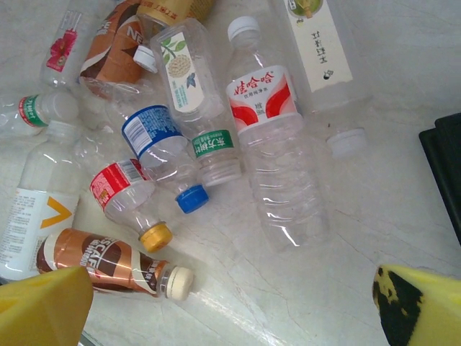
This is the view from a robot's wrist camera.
Q1. Cropping away the half of the image without the blue-labelled bottle at (155, 137), which half would be kept, right or left?
A1. left

Q2. If you stood behind the camera looking the way it points, which hand would be on the side of the blue-labelled bottle at (155, 137): right or left?
A2. left

Q3. Is the list [the red-and-white-labelled bottle at (263, 101), the brown bottle at (101, 259)] already sorted by image x from smallest to largest, with x growing rightward?
A3. no

Q4. Tap the brown bottle at (101, 259) on its right side, camera view. Does the brown bottle at (101, 259) end up farther or closer, relative to the red-and-white-labelled bottle at (263, 101)?
A4. farther

Q5. If the image is read out row by row starting from the top, is the brown bottle at (101, 259) reached after the blue-labelled bottle at (155, 137)?
A5. yes

